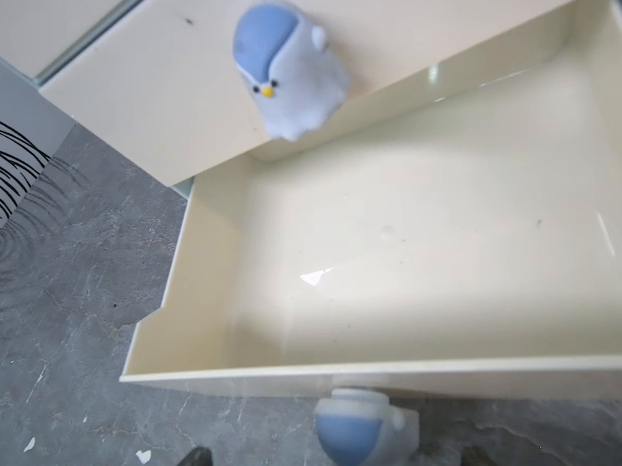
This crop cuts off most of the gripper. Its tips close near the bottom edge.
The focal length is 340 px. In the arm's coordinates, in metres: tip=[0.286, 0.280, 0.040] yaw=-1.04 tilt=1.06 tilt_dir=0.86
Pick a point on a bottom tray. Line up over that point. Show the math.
Bottom tray: at (468, 375)
Spot straight below the gripper: (338, 456)
Gap right in the picture ≈ 0.040 m
Gap up in the picture ≈ 0.015 m
Picture right, in the arm's axes = (cos(yaw), sin(yaw)) = (cos(-1.04), sin(-1.04)) = (0.506, -0.862)
Picture up, in the arm's axes = (-sin(yaw), cos(yaw)) = (0.862, 0.506)
Move = gap right × picture right + gap up × picture up = 0.040 × (0.506, -0.862) + 0.015 × (0.862, 0.506) = (0.033, -0.027) m
New position = tip + move = (0.286, 0.280) + (0.033, -0.027) = (0.319, 0.253) m
Distance to move = √(0.033² + (-0.027)²) = 0.043 m
Lined up already (within 0.02 m)? 0.043 ≥ 0.02, so no
